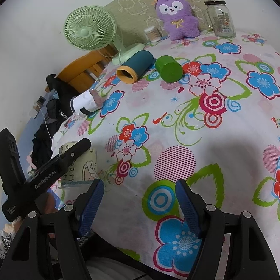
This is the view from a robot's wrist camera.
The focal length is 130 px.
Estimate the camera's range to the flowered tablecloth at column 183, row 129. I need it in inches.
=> Looks like 7.7 in.
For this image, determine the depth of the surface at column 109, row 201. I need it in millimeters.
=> It's 196 mm away.
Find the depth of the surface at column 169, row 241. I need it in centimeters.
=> 12.3 cm.
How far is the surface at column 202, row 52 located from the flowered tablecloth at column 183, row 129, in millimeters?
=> Roughly 257 mm.
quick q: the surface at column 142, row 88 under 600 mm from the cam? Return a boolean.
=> True
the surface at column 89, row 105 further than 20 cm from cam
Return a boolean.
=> True
